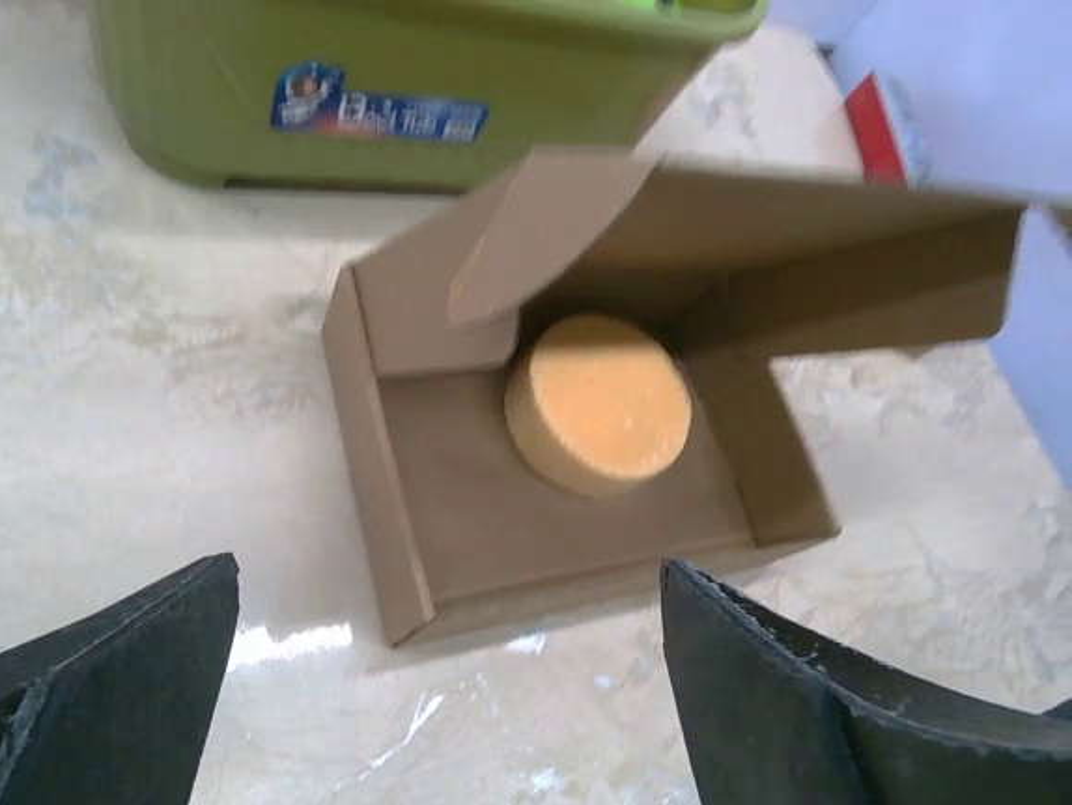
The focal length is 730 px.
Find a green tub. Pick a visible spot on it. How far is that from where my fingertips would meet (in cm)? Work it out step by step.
Where the fingertips would meet: at (446, 574), depth ~ 14.8 cm
Green tub: at (381, 94), depth ~ 37.2 cm
Ahead = object depth - fingertip depth = 37.2 - 14.8 = 22.4 cm
Right of the fingertips ~ -4.6 cm
Down from the fingertips ~ -21.0 cm
Distance = sqrt(ahead**2 + right**2 + down**2) = sqrt(22.4**2 + (-4.6)**2 + (-21.0)**2) = 31.0 cm
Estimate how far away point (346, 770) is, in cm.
32.4
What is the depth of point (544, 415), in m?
0.394
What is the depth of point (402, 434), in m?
0.404
